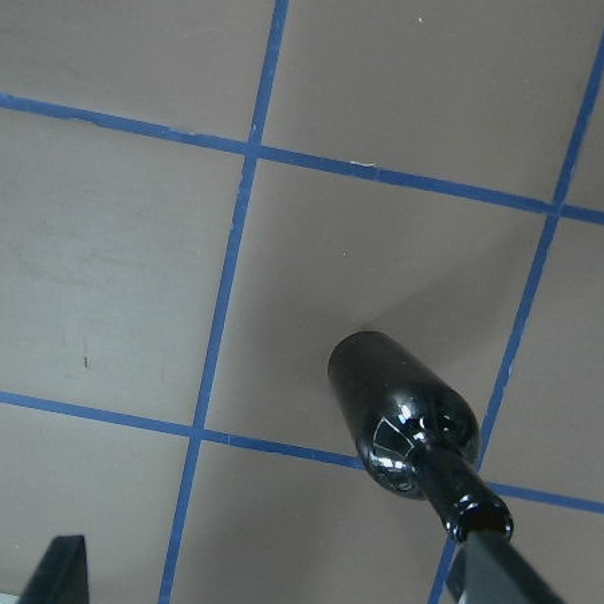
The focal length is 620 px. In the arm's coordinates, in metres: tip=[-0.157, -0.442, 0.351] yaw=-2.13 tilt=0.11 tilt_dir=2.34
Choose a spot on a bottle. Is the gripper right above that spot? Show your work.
Bottle: at (415, 432)
Where the gripper would land: (251, 301)
Offset right in the picture: about 0.088 m
Offset up in the picture: about -0.043 m
Picture right, in the arm's axes = (cos(yaw), sin(yaw)) = (cos(-2.13), sin(-2.13)) = (-0.531, -0.848)
Picture up, in the arm's axes = (-sin(yaw), cos(yaw)) = (0.848, -0.531)
Move = offset right * picture right + offset up * picture up = 0.088 * (-0.531, -0.848) + (-0.043) * (0.848, -0.531) = (-0.083, -0.052) m
New position = tip + move = (-0.157, -0.442) + (-0.083, -0.052) = (-0.240, -0.494) m
Length of the move = sqrt((-0.083)^2 + (-0.052)^2) = 0.098 m
Lined up (within 0.02 m)? 0.098 >= 0.02, so no
